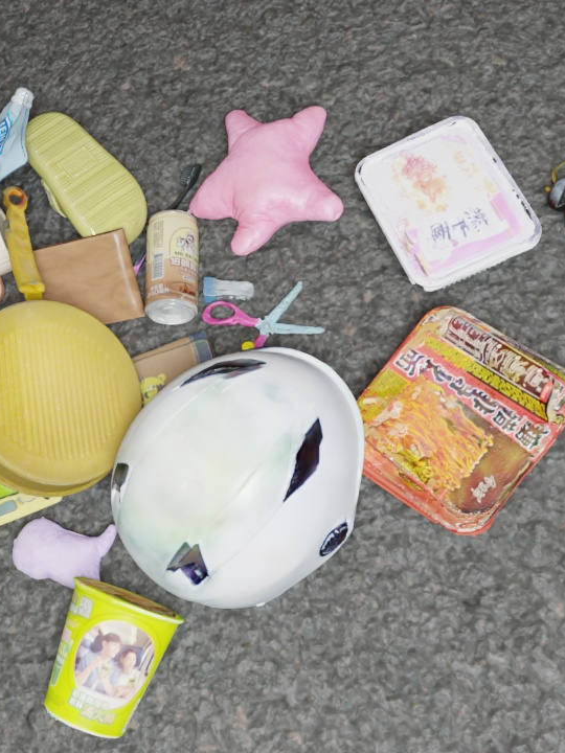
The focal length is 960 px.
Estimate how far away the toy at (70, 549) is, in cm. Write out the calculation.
Endpoints: (13, 542), (108, 551)
Actual size ~ 9.8 cm
Apparent size = sqrt((108 - 13)**2 + (551 - 542)**2) = 95 px
Distance = focal length * actual size / apparent size = 960 * 9.8 / 95 = 99.0 cm
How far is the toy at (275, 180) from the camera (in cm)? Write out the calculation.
Endpoints: (188, 208), (344, 207)
Actual size ~ 17.3 cm
Apparent size = sqrt((344 - 188)**2 + (208 - 207)**2) = 156 px
Distance = focal length * actual size / apparent size = 960 * 17.3 / 156 = 106.5 cm
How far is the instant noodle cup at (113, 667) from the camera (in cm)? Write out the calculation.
Endpoints: (130, 591), (72, 728)
Actual size ~ 13.9 cm
Apparent size = sqrt((130 - 72)**2 + (728 - 591)**2) = 149 px
Distance = focal length * actual size / apparent size = 960 * 13.9 / 149 = 89.6 cm
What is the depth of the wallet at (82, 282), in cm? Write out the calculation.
Endpoints: (43, 297), (134, 274)
Actual size ~ 10.5 cm
Apparent size = sqrt((134 - 43)**2 + (297 - 274)**2) = 94 px
Distance = focal length * actual size / apparent size = 960 * 10.5 / 94 = 107.2 cm
